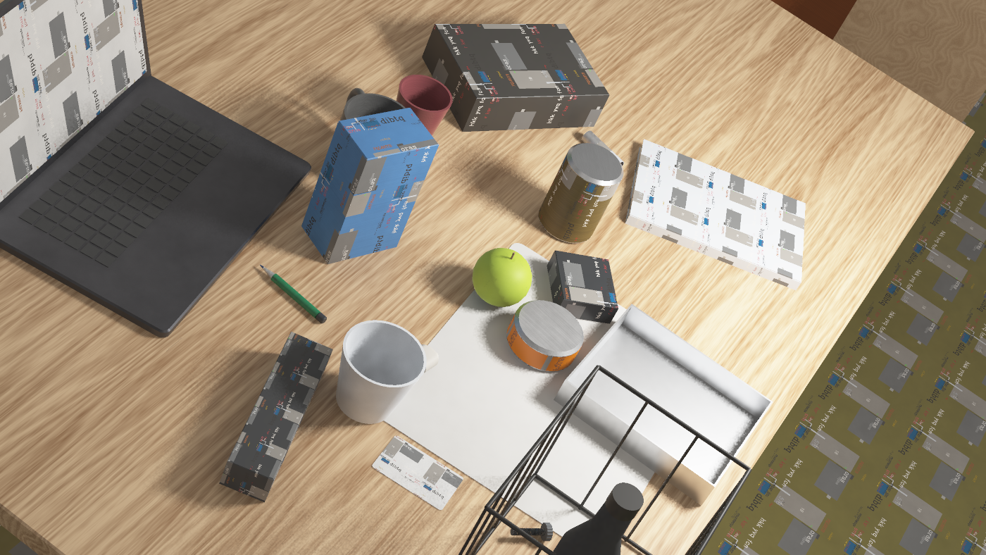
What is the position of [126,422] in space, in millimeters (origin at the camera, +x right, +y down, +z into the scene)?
(-364, 144, 1562)

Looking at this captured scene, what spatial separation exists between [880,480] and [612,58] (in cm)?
116.7

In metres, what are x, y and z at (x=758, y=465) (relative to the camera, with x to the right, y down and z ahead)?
(0.495, 0.350, 2.932)

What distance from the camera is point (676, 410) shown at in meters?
1.823

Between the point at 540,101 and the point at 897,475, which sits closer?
the point at 540,101

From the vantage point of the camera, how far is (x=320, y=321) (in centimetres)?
173.4

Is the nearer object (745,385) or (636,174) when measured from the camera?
(745,385)

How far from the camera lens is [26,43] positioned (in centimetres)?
165.1

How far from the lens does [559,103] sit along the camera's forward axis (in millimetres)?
2082

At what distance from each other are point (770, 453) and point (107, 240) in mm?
1617

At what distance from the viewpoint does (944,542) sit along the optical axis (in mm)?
2955

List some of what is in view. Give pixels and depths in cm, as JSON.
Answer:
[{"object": "tray", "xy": [675, 391], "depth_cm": 184.5}, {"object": "box", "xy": [368, 184], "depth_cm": 172.7}]

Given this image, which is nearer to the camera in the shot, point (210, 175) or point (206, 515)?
point (206, 515)

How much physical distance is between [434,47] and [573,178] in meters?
0.320

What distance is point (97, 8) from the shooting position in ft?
5.779

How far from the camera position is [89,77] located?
5.836 feet

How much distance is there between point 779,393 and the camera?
1.908 meters

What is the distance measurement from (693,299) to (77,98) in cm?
78.2
